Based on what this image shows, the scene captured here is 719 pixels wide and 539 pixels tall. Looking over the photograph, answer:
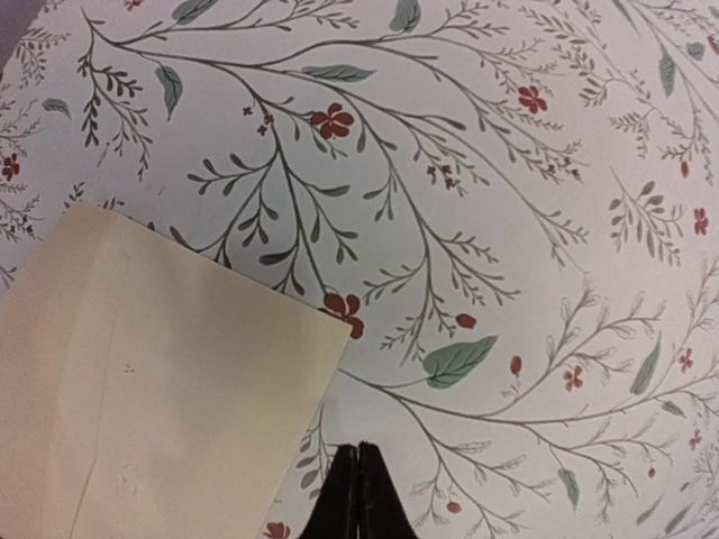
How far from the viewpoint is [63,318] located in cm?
13.6

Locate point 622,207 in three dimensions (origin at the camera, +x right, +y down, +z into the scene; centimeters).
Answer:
(12.8, -2.8, 15.2)

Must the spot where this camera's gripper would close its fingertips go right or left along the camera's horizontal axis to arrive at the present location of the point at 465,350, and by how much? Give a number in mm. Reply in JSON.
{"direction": "right", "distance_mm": 43}

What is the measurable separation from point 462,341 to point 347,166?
8.2 cm

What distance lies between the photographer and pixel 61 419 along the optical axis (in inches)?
5.33

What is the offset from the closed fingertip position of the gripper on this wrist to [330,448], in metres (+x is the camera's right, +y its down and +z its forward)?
(-0.011, 0.023, 0.050)

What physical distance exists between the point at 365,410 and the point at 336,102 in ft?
0.404

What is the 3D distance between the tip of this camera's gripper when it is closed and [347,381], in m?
0.051

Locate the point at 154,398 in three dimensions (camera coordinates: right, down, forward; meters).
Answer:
(-0.085, 0.056, 0.139)

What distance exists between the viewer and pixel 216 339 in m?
0.141

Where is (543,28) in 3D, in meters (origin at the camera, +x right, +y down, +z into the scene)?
(0.093, -0.118, 0.151)

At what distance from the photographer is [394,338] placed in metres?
0.145

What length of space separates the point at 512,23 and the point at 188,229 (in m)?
0.175

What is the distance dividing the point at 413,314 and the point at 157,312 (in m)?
0.102

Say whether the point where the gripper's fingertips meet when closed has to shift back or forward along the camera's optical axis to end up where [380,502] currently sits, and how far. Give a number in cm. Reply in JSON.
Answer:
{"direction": "back", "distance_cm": 2.8}

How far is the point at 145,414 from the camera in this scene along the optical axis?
139 mm

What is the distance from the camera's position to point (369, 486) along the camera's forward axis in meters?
0.071

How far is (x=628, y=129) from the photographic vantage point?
0.503ft

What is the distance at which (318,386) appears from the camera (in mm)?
143

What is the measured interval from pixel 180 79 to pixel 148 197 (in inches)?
2.09

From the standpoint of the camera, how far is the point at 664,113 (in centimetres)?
15.5
